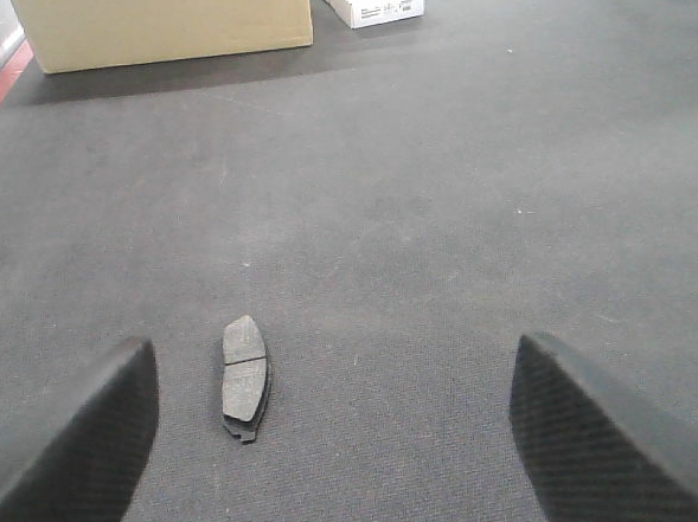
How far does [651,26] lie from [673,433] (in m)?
1.01

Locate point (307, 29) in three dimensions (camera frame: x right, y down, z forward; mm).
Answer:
(-68, -383, 947)

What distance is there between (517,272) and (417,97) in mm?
366

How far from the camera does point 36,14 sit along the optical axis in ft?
2.89

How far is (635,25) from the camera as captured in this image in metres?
0.93

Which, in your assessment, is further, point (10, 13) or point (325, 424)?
point (10, 13)

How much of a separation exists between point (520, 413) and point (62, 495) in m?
0.07

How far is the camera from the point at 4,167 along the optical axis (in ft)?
2.40

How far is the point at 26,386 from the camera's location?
1.521ft

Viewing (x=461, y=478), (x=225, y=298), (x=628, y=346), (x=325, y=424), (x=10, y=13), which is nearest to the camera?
(x=461, y=478)

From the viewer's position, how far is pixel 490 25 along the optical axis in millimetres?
971

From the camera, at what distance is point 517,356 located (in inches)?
4.60

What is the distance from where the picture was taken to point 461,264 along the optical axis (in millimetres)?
533

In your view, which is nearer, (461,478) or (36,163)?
(461,478)

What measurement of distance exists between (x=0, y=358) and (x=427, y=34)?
781 millimetres

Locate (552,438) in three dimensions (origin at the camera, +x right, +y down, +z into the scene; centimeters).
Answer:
(3.3, 2.9, 9.8)

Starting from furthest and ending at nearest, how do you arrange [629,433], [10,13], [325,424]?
1. [10,13]
2. [325,424]
3. [629,433]

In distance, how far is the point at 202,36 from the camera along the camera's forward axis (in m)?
0.93

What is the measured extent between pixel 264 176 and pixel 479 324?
1.046 feet

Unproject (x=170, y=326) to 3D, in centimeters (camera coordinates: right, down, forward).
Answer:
(-15.3, 5.5, 50.2)

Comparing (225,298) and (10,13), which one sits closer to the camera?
(225,298)

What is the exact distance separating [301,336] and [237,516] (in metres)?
0.15

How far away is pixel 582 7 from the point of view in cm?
100.2
